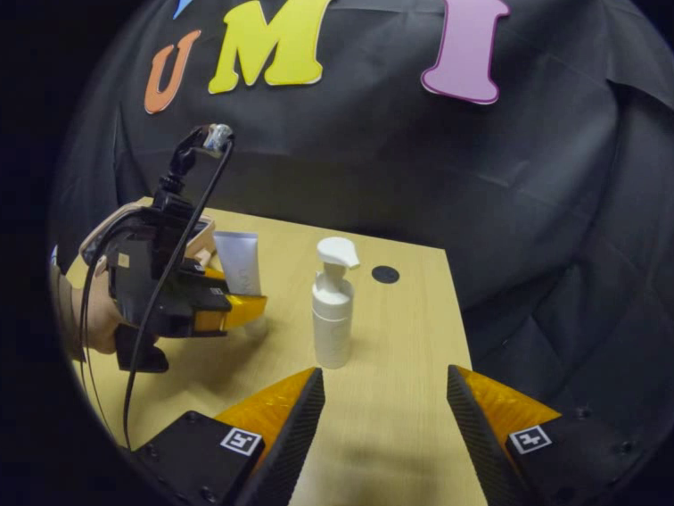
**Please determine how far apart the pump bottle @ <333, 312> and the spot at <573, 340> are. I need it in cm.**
The straight-line distance between the pump bottle @ <333, 312> and the spot at <573, 340> is 74.1cm.

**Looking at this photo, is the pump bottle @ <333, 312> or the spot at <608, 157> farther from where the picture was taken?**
Given the pump bottle @ <333, 312> and the spot at <608, 157>, the farther one from the lens is the spot at <608, 157>.

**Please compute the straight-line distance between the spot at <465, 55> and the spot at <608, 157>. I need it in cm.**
The spot at <608, 157> lies at a distance from the spot at <465, 55> of about 48.4cm.

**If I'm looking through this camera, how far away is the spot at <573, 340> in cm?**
The scene depth at the spot at <573, 340> is 58.4cm.

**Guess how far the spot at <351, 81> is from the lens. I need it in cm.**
The distance between the lens and the spot at <351, 81> is 55.4cm.

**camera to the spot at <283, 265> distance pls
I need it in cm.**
Seen from the camera, the spot at <283, 265> lies at a depth of 59.5cm.

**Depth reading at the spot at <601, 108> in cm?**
The photo places the spot at <601, 108> at a depth of 42.5cm.

